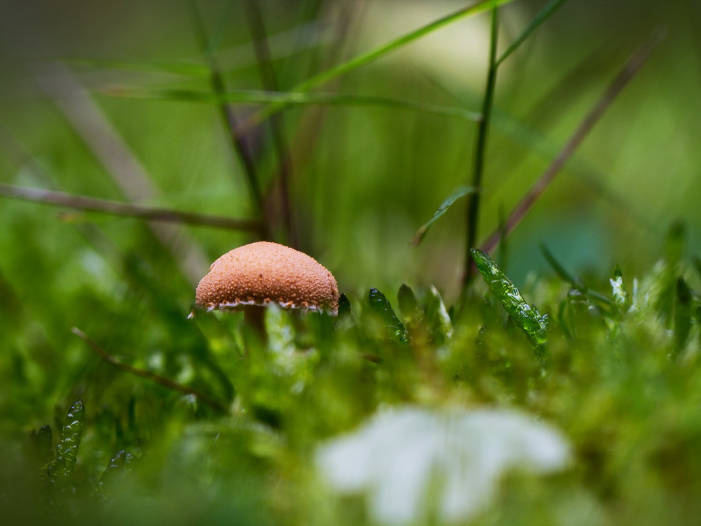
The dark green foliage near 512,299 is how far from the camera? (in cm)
10.8

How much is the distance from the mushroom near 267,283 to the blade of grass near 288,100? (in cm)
3.1

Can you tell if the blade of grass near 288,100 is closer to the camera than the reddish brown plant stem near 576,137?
Yes.

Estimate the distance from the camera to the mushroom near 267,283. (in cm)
10.9

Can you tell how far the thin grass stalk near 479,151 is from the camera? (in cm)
12.3

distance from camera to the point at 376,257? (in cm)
18.7

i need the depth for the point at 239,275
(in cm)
10.9

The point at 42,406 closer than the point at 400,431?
No.

